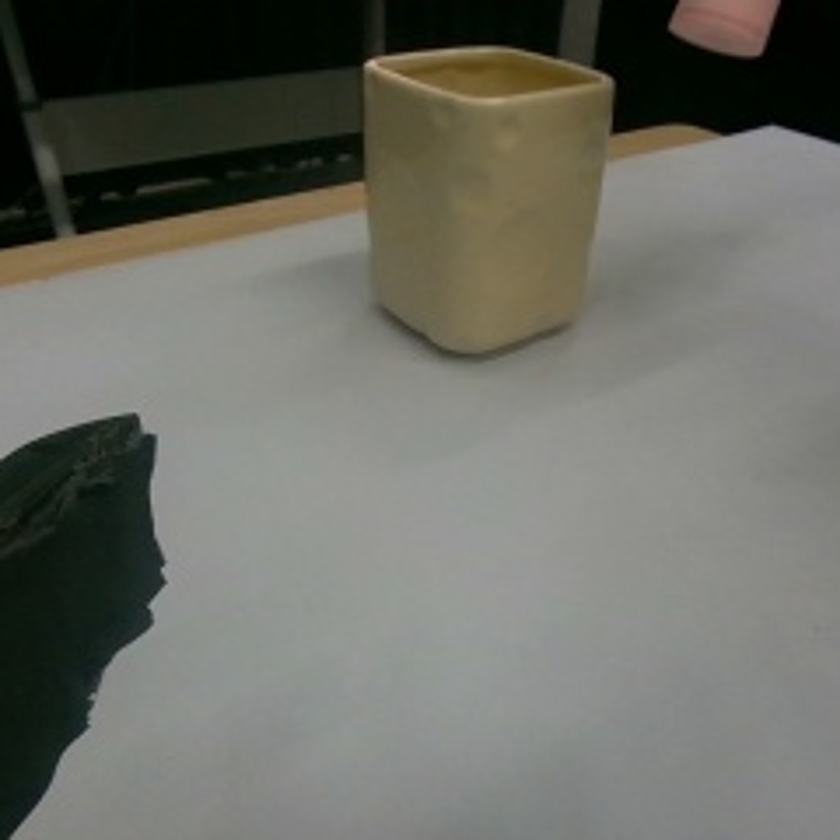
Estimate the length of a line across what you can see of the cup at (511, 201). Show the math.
Real size ≈ 9.9 cm
Endpoints: (369, 201), (600, 201)
Size in pixels = 600 - 369 = 231 px
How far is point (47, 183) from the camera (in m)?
1.518
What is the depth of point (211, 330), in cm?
35.0
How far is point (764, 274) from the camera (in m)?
0.422
